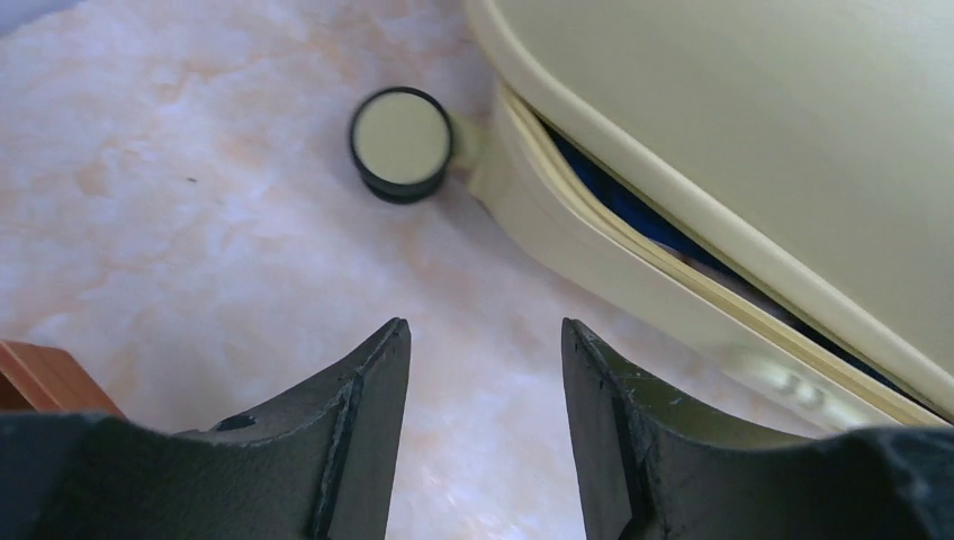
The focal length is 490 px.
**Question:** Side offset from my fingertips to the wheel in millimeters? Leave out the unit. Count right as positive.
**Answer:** -44

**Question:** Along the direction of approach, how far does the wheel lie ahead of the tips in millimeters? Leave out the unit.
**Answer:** 131

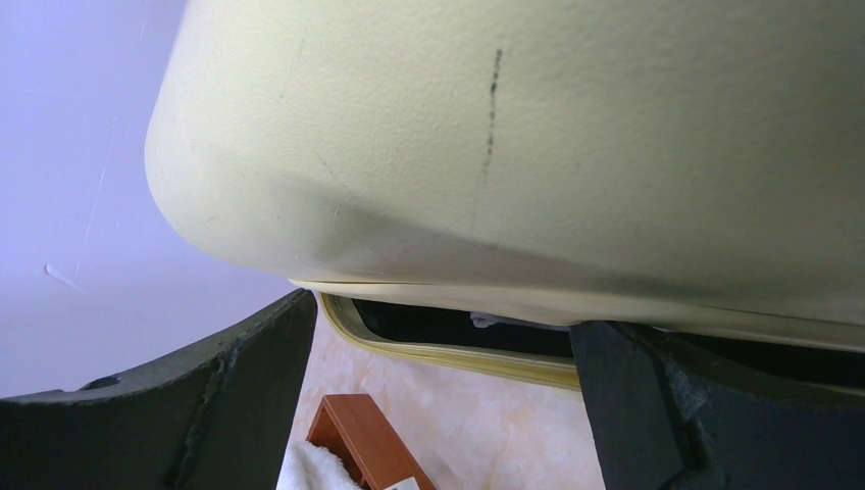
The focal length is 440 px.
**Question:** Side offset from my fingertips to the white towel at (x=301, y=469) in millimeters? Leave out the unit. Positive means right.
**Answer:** -111

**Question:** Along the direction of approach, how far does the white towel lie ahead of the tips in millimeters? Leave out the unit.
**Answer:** 7

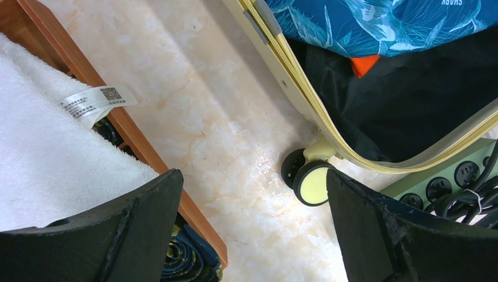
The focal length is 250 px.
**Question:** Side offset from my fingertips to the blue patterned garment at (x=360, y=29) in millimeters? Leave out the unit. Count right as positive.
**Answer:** 107

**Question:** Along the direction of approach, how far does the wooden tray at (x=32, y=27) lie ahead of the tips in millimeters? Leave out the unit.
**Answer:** 172

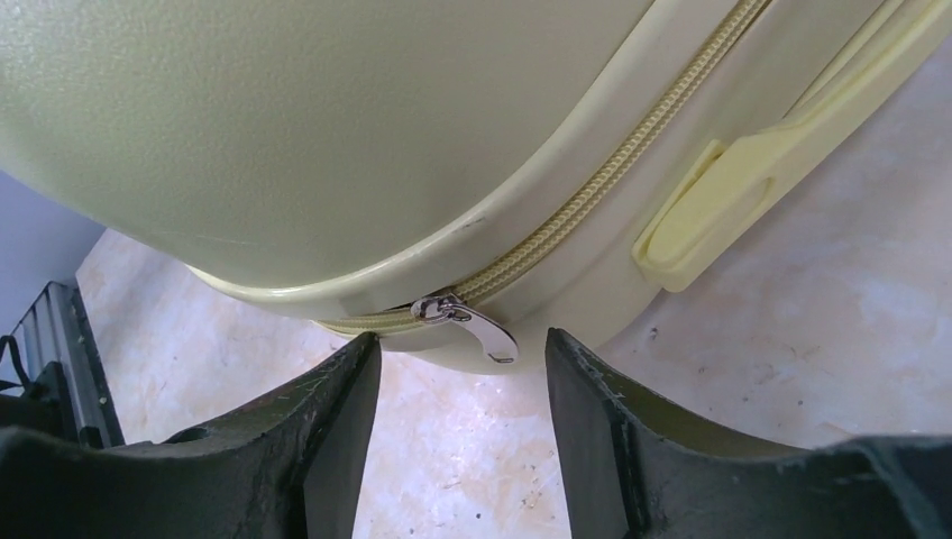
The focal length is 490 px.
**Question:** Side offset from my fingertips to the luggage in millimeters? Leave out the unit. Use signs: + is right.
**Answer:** -4

